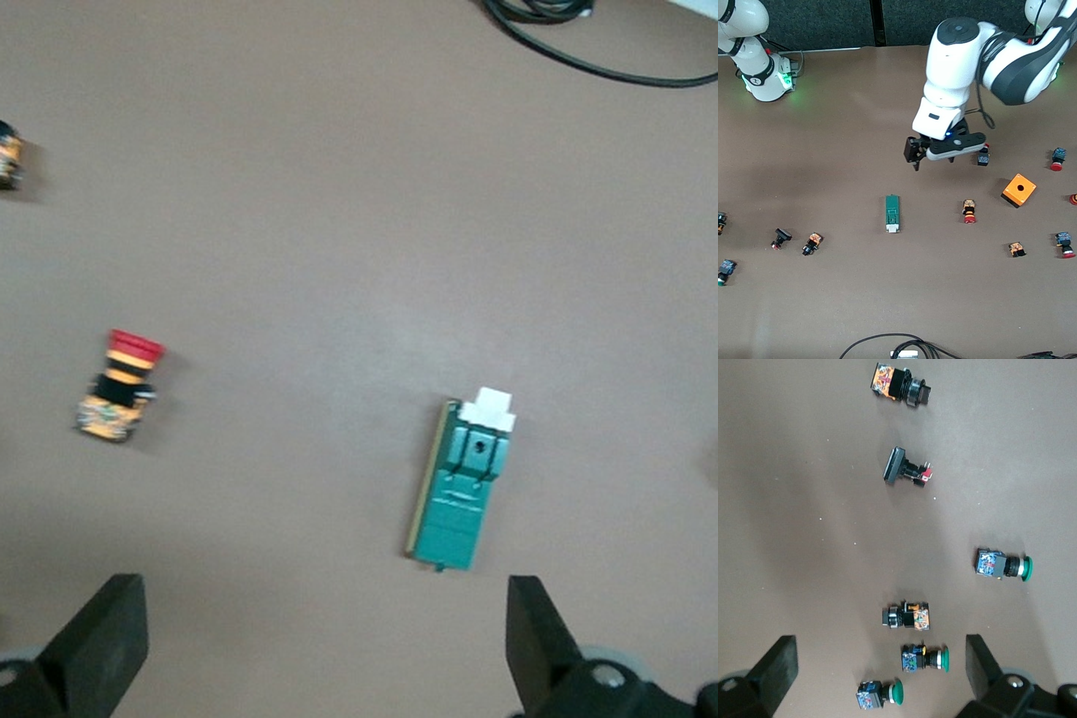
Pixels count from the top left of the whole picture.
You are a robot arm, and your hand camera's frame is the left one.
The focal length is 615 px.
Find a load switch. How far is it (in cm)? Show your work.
Location: (463, 482)
Opposite edges: (436, 567), (486, 388)
Size in the image = √((486 - 436)² + (567 - 388)²) = 186 px
Real size ≈ 13.8 cm
Depth = focal length × real size / size in the image = 615 × 13.8 / 186 = 45.6 cm
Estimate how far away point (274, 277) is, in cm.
47.3
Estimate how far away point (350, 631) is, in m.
0.47
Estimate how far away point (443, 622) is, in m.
0.48
